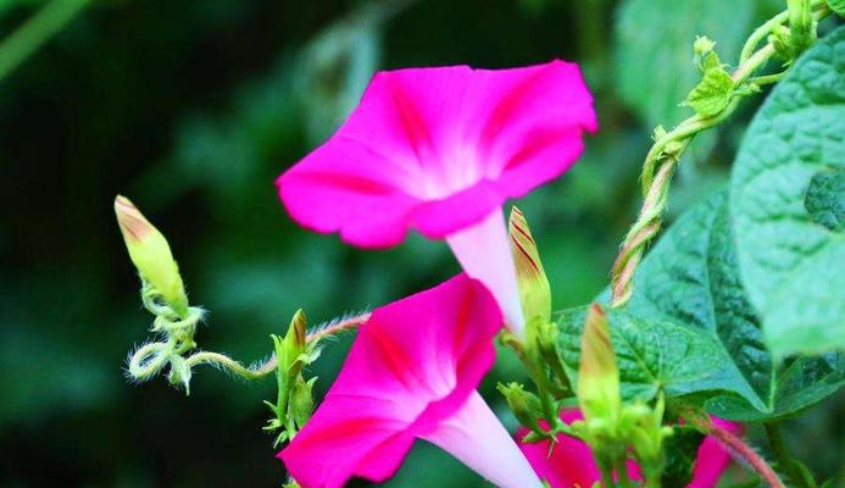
camera to the spot at pixel 757,265 longer than camera to the green leaf at 727,316? -> No.
What is the depth value of the spot at pixel 546,94? -> ~312 mm.
Measure the straight-line distance from the green leaf at 727,316 to the green flower bud at 529,271. -> ~51 mm.
